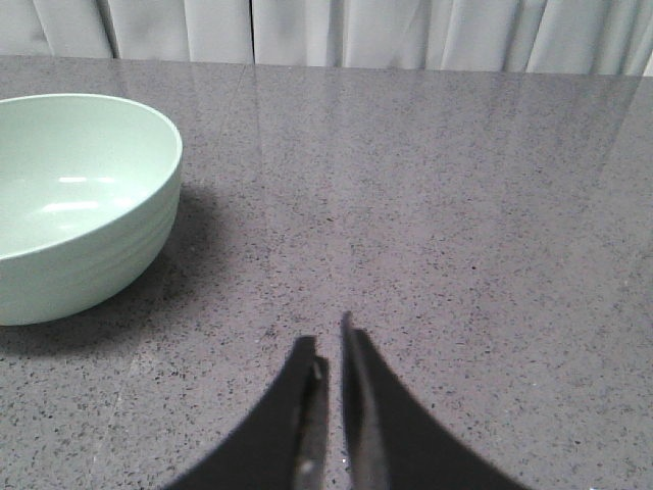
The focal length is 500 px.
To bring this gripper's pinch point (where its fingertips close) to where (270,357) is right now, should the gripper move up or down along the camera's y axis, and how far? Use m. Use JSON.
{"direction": "down", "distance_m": 0.048}

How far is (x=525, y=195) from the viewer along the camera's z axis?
0.474m

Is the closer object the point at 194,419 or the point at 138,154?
the point at 194,419

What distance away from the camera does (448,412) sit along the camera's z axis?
29.6 centimetres

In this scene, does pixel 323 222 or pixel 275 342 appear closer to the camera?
pixel 275 342

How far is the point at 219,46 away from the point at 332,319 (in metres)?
0.501

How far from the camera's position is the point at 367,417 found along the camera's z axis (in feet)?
0.259

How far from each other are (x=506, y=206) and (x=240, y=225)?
240 millimetres

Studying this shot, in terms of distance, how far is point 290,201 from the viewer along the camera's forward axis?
0.458 metres

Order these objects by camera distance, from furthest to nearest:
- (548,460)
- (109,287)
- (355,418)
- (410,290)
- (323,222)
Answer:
(323,222)
(410,290)
(109,287)
(548,460)
(355,418)

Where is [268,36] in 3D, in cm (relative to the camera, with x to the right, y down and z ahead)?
(-7.5, -27.1, 69.5)

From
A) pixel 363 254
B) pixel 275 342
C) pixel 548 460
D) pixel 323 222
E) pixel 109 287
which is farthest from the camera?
pixel 323 222

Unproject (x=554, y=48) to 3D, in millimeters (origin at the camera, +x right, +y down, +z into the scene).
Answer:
(317, -253, 695)

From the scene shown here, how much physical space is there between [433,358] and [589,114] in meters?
0.442

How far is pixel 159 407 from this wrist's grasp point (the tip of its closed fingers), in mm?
215

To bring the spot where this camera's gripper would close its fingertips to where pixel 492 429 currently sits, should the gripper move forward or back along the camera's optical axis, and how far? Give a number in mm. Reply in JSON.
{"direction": "forward", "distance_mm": 173}

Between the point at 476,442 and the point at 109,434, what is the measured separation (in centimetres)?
20.5

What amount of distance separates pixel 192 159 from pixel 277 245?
0.162m

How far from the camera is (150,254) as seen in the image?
330 millimetres

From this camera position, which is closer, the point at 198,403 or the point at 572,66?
the point at 198,403

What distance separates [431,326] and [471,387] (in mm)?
51

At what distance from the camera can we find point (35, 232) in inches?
15.55

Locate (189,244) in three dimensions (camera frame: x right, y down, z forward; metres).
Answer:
(-0.109, 0.009, 0.408)

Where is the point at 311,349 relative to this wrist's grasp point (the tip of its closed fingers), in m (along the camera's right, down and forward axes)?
(-0.005, -0.008, -0.013)

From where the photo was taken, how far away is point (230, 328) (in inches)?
13.43

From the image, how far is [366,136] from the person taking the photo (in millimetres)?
560

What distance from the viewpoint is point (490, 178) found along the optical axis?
49.7 cm
